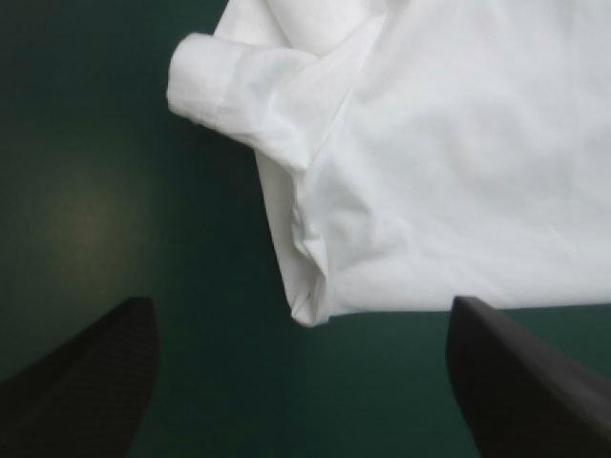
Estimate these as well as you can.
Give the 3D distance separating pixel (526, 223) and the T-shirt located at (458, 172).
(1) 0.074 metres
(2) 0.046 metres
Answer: 2
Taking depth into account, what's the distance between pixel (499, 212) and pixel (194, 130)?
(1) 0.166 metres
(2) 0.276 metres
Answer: 1
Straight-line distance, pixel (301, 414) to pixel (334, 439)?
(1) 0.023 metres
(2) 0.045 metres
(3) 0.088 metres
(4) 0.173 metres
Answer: 1
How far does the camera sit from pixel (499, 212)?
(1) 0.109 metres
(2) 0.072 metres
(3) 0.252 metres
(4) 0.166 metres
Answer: 3
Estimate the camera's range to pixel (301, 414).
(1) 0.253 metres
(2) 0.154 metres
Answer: 1
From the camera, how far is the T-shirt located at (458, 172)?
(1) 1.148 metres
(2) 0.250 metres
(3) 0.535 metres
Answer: 2
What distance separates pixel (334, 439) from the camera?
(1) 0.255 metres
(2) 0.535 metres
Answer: 1
